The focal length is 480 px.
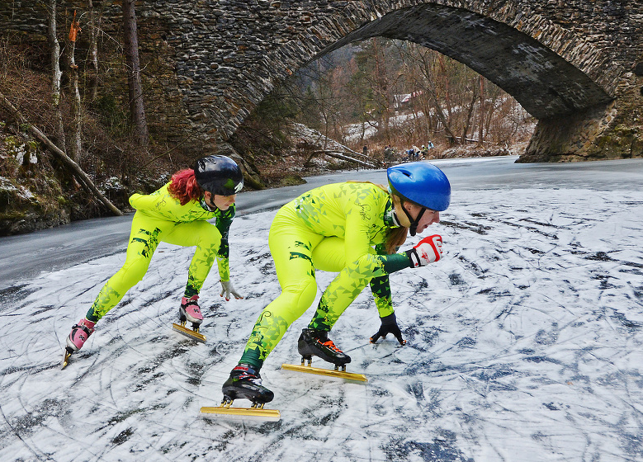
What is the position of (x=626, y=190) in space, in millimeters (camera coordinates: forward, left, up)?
(6271, -4027, 528)

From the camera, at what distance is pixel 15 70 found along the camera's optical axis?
9.32 metres

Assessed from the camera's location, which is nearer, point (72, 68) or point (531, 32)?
point (72, 68)

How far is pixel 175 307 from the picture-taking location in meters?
3.49

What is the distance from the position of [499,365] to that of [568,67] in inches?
518

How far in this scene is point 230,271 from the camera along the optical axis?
166 inches

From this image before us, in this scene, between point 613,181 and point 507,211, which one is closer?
point 507,211

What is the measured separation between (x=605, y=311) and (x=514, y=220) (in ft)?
8.27

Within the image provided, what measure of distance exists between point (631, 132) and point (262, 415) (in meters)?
14.8

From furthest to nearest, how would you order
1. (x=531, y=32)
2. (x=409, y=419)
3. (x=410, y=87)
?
(x=410, y=87) > (x=531, y=32) > (x=409, y=419)

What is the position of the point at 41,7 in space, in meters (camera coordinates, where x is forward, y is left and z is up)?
(11.46, 6.43, 5.13)

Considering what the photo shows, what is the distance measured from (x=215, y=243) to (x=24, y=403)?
4.20 ft

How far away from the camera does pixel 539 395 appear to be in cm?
203

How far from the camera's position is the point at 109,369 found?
8.32 ft

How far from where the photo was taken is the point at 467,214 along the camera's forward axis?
582 cm

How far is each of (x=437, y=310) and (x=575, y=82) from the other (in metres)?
13.1

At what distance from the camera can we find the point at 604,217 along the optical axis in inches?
191

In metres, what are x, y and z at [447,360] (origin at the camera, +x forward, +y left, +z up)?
(2.45, -0.65, -0.67)

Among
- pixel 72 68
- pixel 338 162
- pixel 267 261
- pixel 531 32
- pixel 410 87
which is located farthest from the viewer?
pixel 410 87

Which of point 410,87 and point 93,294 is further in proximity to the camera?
point 410,87

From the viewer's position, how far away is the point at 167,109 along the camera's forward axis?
11.9 meters

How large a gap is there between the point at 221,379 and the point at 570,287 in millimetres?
2330

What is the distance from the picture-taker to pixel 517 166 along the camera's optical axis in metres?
14.3
